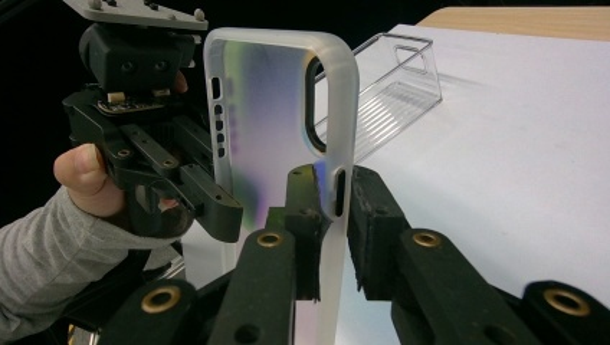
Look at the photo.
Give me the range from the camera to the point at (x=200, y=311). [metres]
0.062 metres

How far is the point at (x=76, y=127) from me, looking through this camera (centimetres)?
20.7 centimetres

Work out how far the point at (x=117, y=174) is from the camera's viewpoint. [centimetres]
18.6 centimetres

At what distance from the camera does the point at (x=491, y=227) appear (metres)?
0.233 metres

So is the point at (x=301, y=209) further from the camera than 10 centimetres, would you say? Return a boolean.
false

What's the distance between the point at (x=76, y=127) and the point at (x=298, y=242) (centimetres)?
20.4 centimetres

